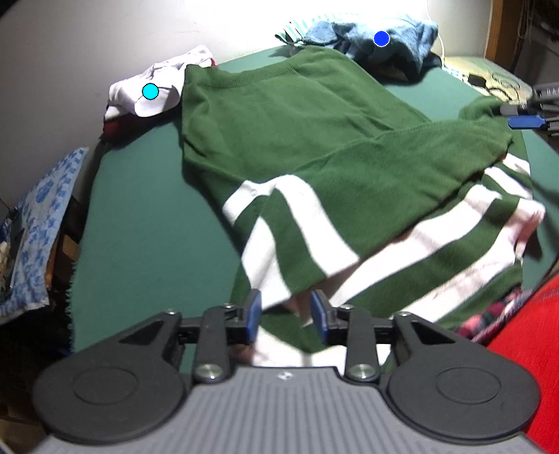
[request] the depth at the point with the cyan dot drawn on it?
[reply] It's roughly 0.409m from the lens.
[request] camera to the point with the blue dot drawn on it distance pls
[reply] Somewhere near 0.348m.
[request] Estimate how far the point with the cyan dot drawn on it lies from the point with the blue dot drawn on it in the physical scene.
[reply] Roughly 0.447m in a straight line.
